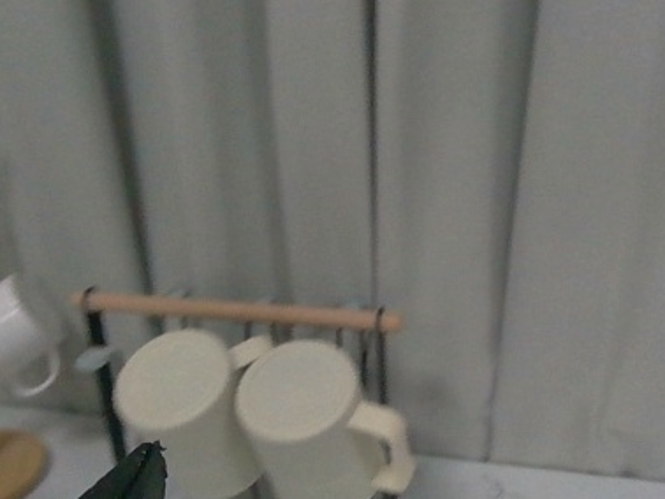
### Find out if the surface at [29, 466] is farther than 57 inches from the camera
Nope

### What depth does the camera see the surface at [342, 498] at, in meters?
About 0.437 meters from the camera.

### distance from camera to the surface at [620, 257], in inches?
18.0 inches, roughly.

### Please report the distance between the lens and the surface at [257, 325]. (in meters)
Roughly 0.505 meters from the viewpoint.

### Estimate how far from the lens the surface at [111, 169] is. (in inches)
It's about 21.6 inches away.

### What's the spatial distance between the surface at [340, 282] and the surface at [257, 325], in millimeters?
Just about 70 millimeters.

